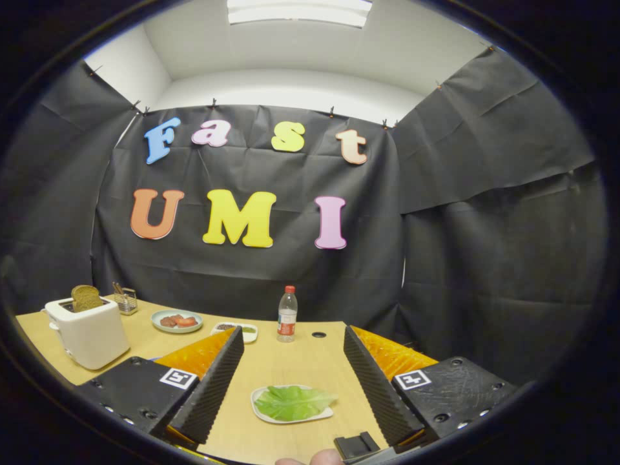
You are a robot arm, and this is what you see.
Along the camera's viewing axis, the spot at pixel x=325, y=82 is 1.256 m out.
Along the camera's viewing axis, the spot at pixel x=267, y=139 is 1.059 m out.
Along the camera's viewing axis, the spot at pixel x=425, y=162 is 0.897 m out.
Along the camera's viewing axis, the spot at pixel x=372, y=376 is 0.080 m out.
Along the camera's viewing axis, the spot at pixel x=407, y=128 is 1.023 m out.
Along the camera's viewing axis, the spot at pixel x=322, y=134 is 1.128 m out.
